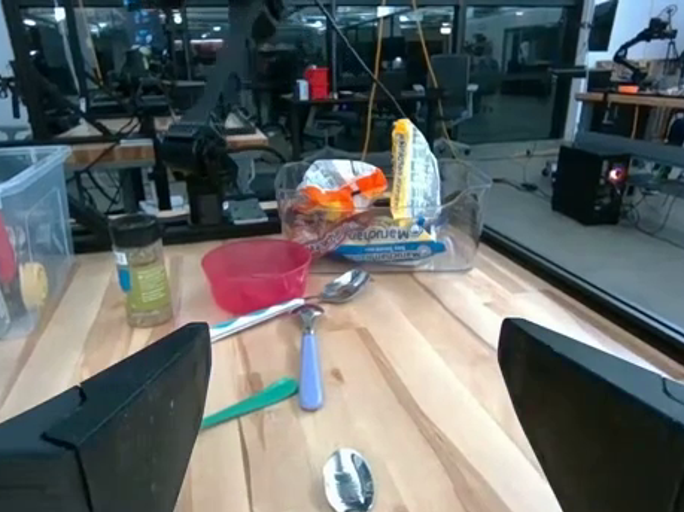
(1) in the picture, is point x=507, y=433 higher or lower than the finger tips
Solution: lower
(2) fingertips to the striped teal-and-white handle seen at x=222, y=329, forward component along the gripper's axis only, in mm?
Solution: 307
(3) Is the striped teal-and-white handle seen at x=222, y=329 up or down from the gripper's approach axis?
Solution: down
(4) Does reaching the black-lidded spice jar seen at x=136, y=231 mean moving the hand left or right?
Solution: left
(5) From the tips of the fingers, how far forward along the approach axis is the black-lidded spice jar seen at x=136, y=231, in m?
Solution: 0.337
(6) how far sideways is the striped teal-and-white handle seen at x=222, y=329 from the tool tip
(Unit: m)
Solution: left: 0.103
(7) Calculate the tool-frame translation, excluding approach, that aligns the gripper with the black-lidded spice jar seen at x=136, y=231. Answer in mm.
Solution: left: 183 / down: 74
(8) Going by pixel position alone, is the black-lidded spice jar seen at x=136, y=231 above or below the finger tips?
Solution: above
